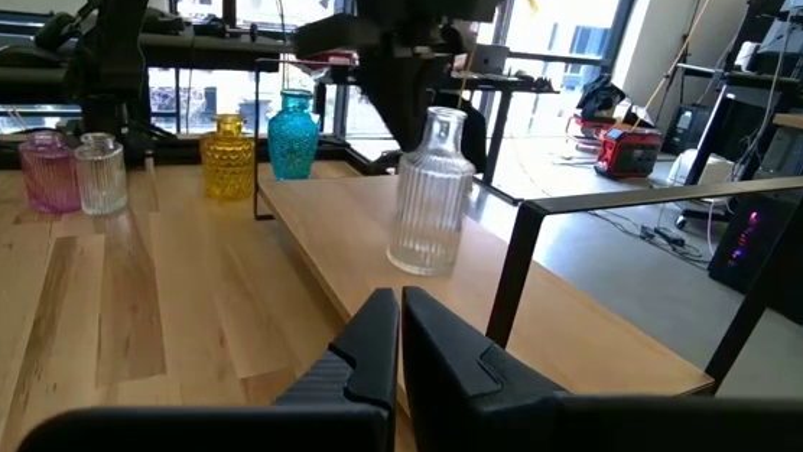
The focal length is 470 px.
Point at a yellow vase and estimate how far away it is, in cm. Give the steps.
Position in the image: (227, 149)
Opposite edges: (228, 114), (228, 198)
Size in the image = 198 − 114 = 84 px
Physical size ≈ 11.2 cm
Depth = focal length × physical size / size in the image = 470 × 11.2 / 84 = 62.7 cm
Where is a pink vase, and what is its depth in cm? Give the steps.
Position in the image: (48, 159)
Opposite edges: (43, 132), (55, 212)
Size in the image = √((55 − 43)² + (212 − 132)²) = 81 px
Physical size ≈ 8.8 cm
Depth = focal length × physical size / size in the image = 470 × 8.8 / 81 = 51.1 cm
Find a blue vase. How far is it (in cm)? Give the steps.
Position in the image: (292, 126)
Opposite edges: (269, 135), (318, 135)
Size in the image = 318 − 269 = 49 px
Physical size ≈ 6.8 cm
Depth = focal length × physical size / size in the image = 470 × 6.8 / 49 = 65.2 cm
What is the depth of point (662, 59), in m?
4.372
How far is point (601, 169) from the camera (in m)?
4.078
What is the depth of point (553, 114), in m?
4.551
